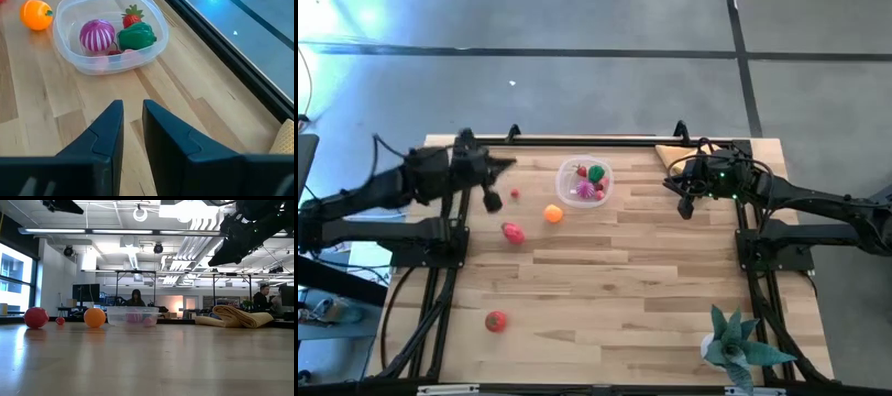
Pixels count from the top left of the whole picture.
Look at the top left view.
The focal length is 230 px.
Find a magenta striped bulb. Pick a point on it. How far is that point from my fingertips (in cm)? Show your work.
Where the fingertips would meet: pixel (137, 110), depth ≈ 10.9 cm
Magenta striped bulb: pixel (96, 34), depth ≈ 34.9 cm
Ahead = object depth - fingertip depth = 34.9 - 10.9 = 24.0 cm
Right of the fingertips ≈ -3.9 cm
Down from the fingertips ≈ -7.5 cm
Straight-line distance = √(ahead² + right² + down²) = √(24.0² + (-3.9)² + (-7.5)²) = 25.4 cm
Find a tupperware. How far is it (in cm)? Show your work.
Position in the image: (111, 32)
Edges: (54, 39), (165, 21)
Span in the image = √((165 - 54)² + (39 - 21)²) = 112 px
Physical span ≈ 17.7 cm
Distance = focal length · physical span / span in the image = 230 · 17.7 / 112 = 36.3 cm
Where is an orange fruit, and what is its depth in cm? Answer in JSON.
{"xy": [37, 15], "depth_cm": 38.7}
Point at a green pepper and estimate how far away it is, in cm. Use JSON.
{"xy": [135, 37], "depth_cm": 34.8}
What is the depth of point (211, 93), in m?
0.329
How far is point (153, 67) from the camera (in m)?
0.360
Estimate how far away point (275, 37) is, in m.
1.735
